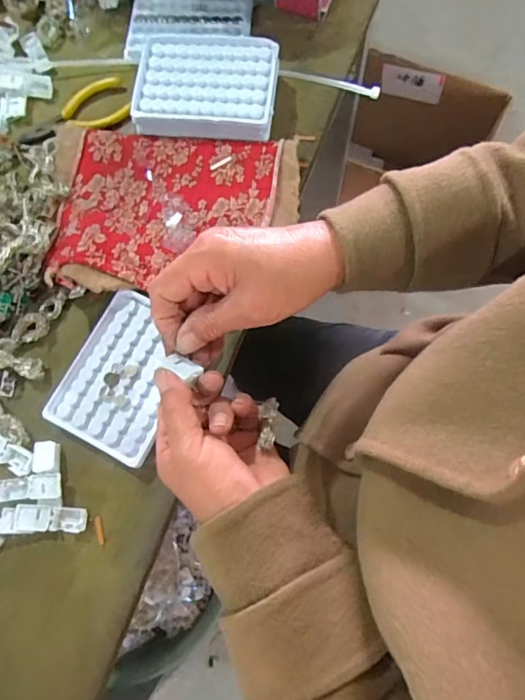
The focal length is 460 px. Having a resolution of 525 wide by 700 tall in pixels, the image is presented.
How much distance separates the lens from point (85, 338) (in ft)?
1.35

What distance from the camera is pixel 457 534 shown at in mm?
215

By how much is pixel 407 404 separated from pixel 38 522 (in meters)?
0.30

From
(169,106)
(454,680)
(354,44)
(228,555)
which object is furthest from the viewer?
(354,44)

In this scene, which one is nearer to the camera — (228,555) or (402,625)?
(402,625)

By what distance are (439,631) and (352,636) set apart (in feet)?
0.22

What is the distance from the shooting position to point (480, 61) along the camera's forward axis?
1.32 meters

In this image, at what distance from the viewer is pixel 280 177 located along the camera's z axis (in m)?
0.43

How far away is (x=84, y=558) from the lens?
1.204ft

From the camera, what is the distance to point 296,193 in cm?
43.1

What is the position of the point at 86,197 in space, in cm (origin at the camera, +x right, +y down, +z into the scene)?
(-16.3, -14.1, 43.5)

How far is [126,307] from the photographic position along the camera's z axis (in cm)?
40.8

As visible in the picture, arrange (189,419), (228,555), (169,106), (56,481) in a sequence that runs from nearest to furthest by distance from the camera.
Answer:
1. (228,555)
2. (189,419)
3. (56,481)
4. (169,106)

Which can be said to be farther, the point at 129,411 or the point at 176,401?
the point at 129,411

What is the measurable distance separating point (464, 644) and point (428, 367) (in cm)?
12.6

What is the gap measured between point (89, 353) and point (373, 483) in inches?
10.32

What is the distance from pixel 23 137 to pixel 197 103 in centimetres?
18.3

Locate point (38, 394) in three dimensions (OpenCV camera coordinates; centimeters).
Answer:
(-19.5, 3.9, 40.2)

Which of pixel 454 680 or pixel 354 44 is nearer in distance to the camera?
pixel 454 680

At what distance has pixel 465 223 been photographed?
10.92 inches

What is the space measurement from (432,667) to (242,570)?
4.26 inches

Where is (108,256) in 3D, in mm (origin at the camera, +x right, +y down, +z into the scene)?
(-134, -81, 405)

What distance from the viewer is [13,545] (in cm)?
36.9
